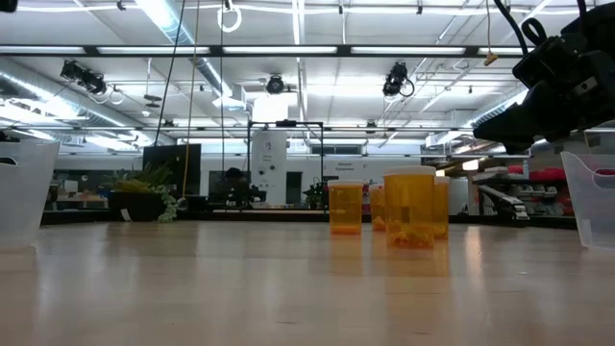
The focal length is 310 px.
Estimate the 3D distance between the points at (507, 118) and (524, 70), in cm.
9.0
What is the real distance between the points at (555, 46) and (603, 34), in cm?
7.0
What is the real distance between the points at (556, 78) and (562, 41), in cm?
4.0
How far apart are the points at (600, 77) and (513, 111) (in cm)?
8.1
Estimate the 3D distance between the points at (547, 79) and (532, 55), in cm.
3.5
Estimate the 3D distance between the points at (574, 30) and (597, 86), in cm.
15.4
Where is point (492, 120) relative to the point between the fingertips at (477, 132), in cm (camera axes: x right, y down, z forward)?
1.0, -1.2, -1.5
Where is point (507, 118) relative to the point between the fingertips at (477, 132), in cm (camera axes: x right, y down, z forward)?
2.5, -1.3, -2.0
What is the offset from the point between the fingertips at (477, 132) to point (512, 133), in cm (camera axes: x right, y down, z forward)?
2.9, 0.4, -2.3
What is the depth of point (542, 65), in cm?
37.5
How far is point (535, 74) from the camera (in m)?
0.391
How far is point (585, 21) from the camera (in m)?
0.376
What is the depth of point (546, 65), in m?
0.369
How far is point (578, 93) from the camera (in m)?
0.320
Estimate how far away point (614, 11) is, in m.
0.359
